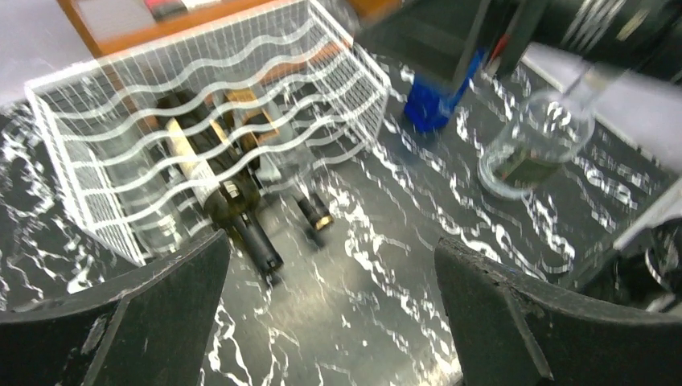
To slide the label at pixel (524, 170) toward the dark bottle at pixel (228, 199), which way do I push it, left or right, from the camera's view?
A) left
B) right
A)
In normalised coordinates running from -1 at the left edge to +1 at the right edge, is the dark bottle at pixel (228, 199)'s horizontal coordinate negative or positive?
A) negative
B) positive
A)
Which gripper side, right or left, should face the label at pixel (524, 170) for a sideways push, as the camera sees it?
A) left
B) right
B)
